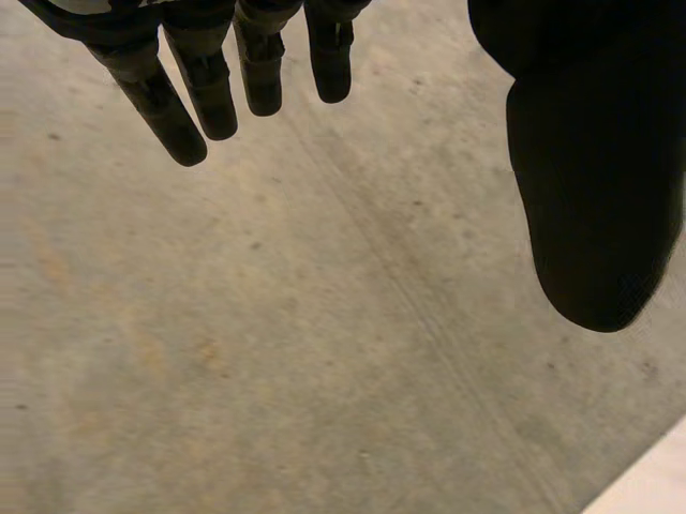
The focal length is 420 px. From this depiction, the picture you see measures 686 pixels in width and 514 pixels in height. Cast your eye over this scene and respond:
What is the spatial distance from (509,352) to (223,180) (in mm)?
429

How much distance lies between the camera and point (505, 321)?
1.785 ft

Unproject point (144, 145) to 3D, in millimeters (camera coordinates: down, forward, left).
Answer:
(-150, 543, 259)

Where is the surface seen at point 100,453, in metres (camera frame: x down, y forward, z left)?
(0.214, 0.462, 0.270)

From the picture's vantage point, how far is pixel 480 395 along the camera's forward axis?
1.709 ft

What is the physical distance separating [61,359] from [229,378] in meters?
0.19

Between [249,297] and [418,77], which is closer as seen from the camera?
[249,297]

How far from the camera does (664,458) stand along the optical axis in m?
0.50

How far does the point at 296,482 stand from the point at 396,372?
170mm

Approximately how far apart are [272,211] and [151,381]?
248mm

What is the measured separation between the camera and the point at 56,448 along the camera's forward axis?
45.9 centimetres

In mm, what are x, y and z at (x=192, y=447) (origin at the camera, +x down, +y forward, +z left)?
(211, 473, 171)

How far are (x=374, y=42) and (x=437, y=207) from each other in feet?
0.86

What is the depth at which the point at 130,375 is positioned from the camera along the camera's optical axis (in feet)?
1.58

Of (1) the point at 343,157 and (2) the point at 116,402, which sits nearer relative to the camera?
(2) the point at 116,402

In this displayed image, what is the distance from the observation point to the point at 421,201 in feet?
1.85

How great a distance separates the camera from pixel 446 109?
1.966ft

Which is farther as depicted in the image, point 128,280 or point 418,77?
point 418,77

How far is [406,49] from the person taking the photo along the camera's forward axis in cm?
61.2

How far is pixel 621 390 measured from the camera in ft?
1.78

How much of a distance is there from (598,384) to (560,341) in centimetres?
7.4
